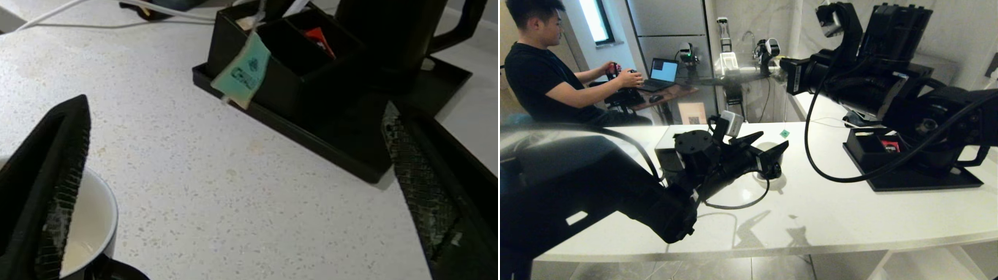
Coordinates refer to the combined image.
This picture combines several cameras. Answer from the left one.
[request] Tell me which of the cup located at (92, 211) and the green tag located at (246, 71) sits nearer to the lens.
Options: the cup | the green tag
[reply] the cup
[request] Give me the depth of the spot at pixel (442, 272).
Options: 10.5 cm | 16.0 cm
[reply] 10.5 cm
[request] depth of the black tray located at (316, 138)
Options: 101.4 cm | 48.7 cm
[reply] 48.7 cm
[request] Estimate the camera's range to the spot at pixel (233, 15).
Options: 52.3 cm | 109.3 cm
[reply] 52.3 cm
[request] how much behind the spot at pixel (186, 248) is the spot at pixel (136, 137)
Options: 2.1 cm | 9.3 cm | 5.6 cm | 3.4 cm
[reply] 9.3 cm
